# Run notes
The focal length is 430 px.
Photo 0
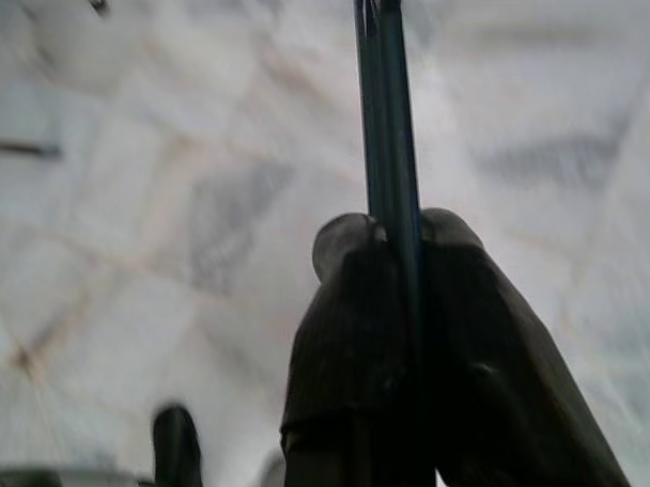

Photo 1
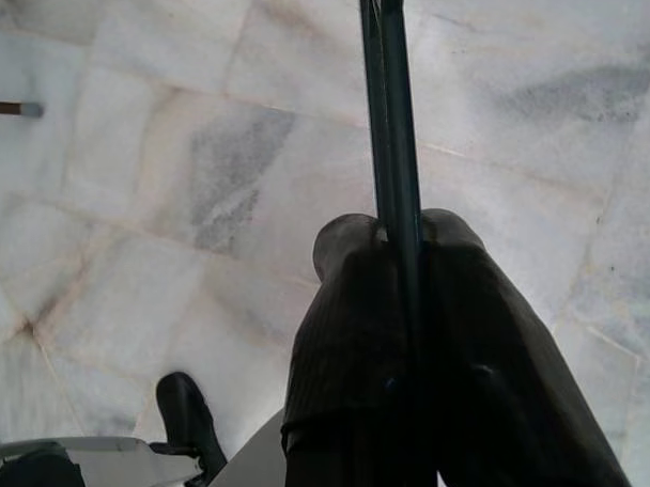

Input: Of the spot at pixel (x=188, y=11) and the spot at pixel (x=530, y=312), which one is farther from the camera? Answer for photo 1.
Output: The spot at pixel (x=188, y=11)
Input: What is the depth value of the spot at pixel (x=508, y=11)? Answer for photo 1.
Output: Around 61.9 centimeters
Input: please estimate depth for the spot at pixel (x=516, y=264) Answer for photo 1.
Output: Around 59.0 centimeters
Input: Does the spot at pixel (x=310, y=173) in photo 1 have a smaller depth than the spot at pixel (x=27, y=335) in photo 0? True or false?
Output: True
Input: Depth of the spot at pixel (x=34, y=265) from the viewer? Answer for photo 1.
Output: Around 75.4 centimeters
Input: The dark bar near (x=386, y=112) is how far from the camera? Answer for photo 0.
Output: Around 8.8 centimeters
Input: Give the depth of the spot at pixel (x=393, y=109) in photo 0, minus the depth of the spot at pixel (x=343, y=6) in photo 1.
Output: -57.8 centimeters
